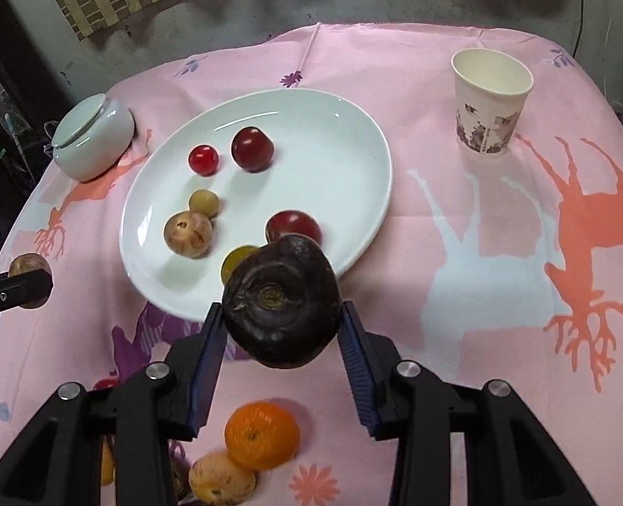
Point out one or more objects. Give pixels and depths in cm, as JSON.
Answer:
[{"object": "paper cup", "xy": [490, 101], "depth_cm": 18.8}, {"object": "pink patterned cloth", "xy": [519, 255], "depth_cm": 20.0}, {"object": "dark purple-brown fruit", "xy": [280, 306], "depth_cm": 11.2}]

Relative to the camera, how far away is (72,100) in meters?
1.041

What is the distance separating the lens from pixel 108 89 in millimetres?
995

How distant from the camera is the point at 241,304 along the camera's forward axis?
0.370 feet

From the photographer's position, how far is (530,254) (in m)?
0.197

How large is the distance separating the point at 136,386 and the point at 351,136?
0.265 m

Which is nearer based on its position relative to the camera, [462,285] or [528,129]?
[462,285]

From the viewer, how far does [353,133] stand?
0.272 meters

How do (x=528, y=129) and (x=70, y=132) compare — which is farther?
(x=70, y=132)

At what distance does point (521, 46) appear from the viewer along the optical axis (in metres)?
0.300

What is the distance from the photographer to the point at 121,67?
903 mm

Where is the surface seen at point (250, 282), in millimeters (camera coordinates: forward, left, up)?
(115, 23, -11)

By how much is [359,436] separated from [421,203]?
0.181 m

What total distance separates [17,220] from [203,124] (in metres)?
0.398

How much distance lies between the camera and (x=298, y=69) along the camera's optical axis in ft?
1.153

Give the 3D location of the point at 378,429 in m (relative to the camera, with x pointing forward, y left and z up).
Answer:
(0.067, -0.017, -0.043)

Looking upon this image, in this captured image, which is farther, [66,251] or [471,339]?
[66,251]

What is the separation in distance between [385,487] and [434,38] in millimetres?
497
